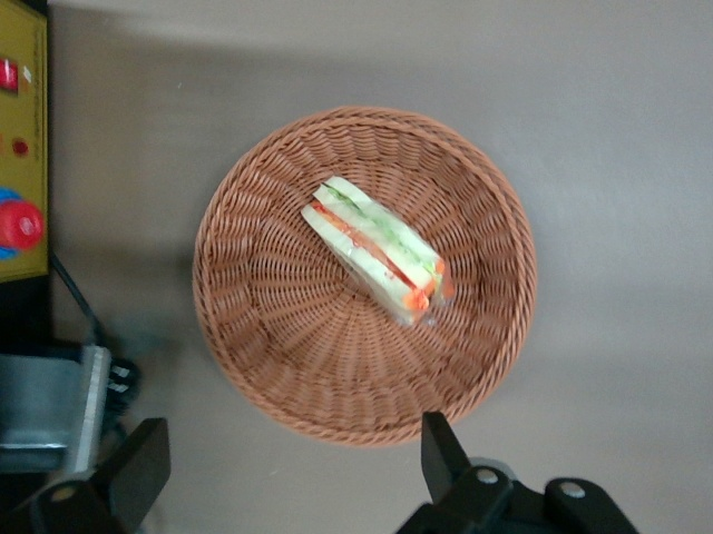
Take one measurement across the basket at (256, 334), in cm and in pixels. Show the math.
Real size ≈ 29.5 cm
Edges: (207, 340), (523, 208)
Size in pixels = sqrt((523 - 207)^2 + (340 - 208)^2) = 342 px
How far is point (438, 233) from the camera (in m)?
0.40
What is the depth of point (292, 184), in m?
0.41
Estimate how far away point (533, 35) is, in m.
0.39
